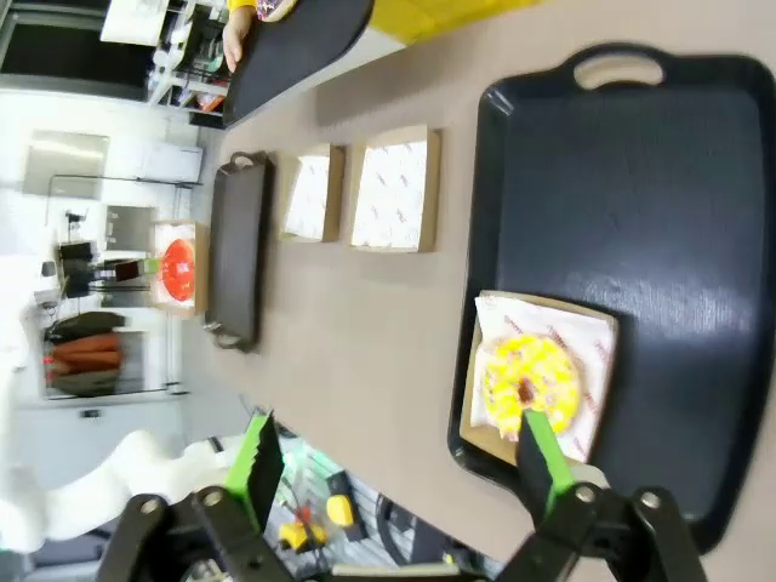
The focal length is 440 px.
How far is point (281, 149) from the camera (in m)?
0.77
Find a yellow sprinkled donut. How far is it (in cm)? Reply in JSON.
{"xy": [529, 372], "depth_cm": 35.8}
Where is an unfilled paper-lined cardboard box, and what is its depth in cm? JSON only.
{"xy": [414, 133], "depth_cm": 49.0}
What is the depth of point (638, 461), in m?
0.31
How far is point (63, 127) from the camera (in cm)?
295.3
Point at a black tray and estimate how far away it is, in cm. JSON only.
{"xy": [244, 184], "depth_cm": 88.1}
